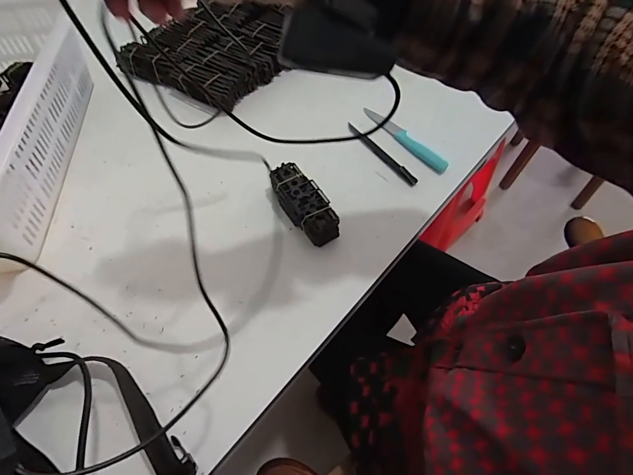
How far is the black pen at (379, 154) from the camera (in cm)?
56.9
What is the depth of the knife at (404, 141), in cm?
58.3
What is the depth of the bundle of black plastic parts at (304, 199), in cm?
50.0
